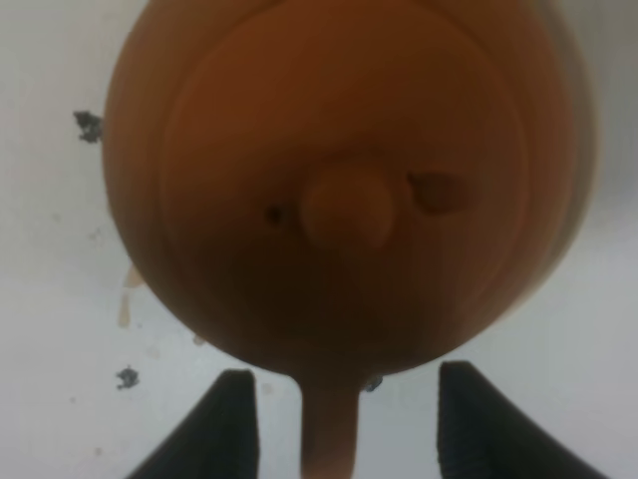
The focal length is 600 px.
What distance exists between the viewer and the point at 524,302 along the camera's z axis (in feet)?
0.533

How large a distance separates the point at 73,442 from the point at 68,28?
120 mm

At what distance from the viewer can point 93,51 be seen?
0.507ft

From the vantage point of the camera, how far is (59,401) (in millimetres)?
182

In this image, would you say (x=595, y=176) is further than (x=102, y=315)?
No

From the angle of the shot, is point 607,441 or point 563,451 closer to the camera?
point 563,451

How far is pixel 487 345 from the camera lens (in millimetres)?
167

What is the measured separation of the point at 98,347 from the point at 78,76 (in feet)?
0.250

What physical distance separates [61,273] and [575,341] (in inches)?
5.65

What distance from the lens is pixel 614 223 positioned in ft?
0.509

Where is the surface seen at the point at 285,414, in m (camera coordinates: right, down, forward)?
(-0.009, 0.051, 0.177)

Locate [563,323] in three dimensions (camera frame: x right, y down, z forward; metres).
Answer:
(0.066, 0.022, 0.163)

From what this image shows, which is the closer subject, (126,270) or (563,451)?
(563,451)

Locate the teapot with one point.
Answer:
[339, 190]

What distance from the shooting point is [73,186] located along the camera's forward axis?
0.164 m

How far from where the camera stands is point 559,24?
143 millimetres

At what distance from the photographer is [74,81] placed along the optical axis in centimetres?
15.7

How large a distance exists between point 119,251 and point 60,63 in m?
0.051
